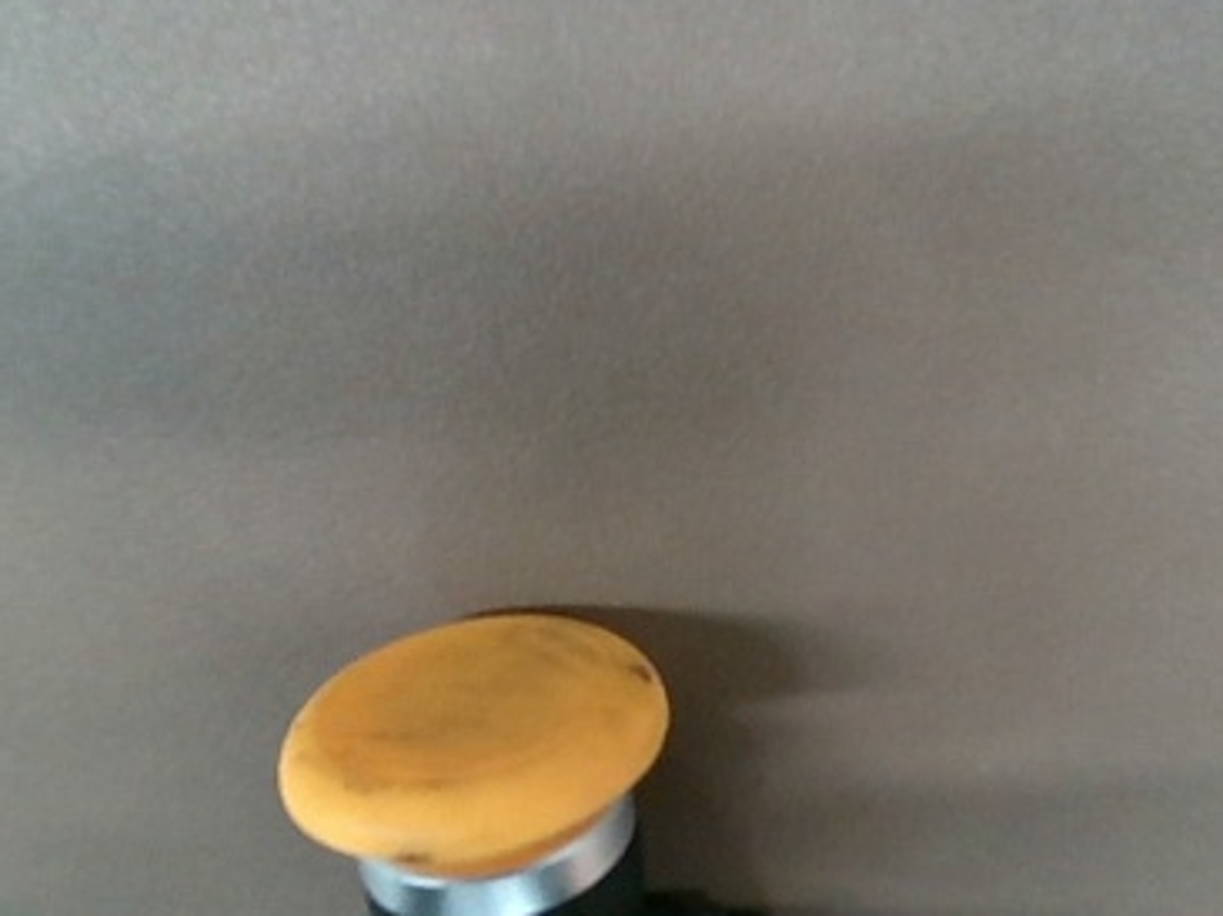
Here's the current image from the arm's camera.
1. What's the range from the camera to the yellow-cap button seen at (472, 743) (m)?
0.123
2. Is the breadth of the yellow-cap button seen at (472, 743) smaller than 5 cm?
yes
